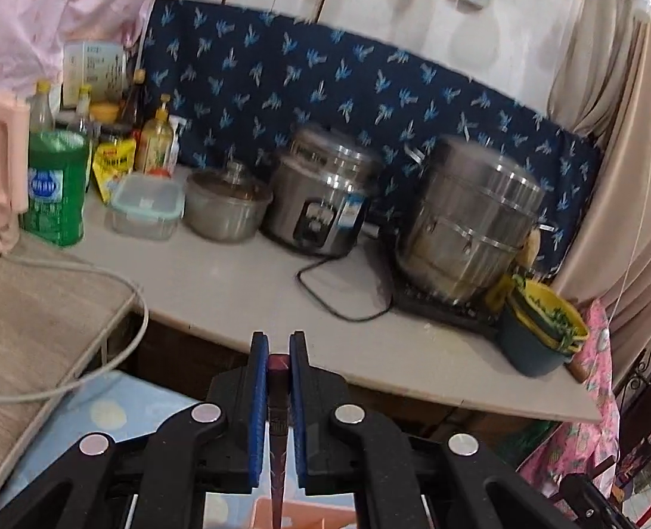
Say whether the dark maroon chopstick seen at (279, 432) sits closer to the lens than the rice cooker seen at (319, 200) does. Yes.
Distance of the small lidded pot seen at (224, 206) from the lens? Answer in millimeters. 697 millimeters.
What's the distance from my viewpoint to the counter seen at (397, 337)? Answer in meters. 0.681 meters.
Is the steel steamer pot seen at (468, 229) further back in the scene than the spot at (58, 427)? Yes.
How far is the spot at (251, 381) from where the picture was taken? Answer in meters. 0.094 meters.
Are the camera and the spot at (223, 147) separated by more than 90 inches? No.
